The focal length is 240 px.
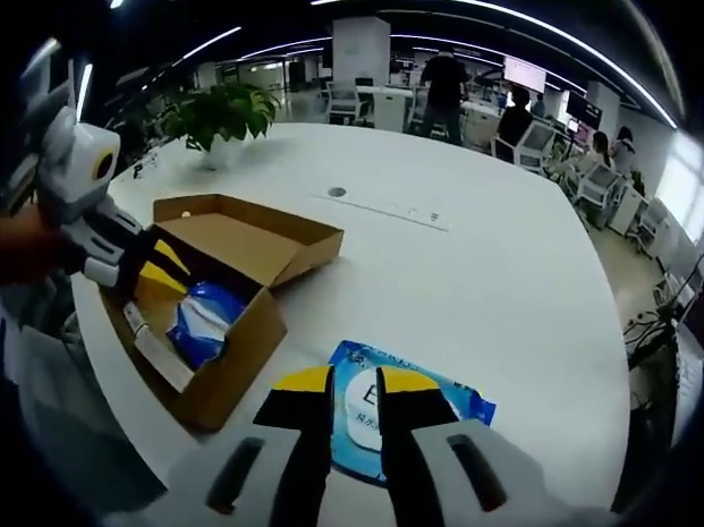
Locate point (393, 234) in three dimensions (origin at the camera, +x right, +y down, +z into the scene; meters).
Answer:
(0.072, -0.051, 0.407)

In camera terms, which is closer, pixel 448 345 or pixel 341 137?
pixel 448 345

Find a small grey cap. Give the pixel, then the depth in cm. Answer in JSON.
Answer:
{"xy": [337, 190], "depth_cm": 51.3}

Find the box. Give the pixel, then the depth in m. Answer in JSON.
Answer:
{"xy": [234, 367], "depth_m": 0.192}

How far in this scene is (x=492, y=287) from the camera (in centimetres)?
32.0

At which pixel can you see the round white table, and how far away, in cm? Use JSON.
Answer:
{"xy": [478, 255], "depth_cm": 36.9}

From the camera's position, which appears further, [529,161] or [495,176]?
[529,161]

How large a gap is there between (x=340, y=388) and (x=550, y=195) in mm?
850

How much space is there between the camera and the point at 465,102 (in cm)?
223.7

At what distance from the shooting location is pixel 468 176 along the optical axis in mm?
599

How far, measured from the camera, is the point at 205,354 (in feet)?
0.621

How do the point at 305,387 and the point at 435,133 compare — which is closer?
the point at 305,387

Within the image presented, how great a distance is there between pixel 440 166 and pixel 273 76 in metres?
6.245

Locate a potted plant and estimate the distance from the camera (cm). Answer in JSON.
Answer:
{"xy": [222, 113], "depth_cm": 50.6}

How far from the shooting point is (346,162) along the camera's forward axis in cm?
63.2

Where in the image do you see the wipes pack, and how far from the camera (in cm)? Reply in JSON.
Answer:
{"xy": [364, 411], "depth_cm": 17.9}

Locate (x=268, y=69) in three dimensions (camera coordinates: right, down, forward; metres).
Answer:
(-2.148, -4.938, 4.300)

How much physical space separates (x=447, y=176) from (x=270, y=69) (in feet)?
21.086

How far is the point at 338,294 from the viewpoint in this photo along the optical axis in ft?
1.043

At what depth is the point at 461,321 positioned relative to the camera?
0.283m

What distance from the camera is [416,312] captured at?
296mm

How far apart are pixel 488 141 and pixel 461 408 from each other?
9.679 ft
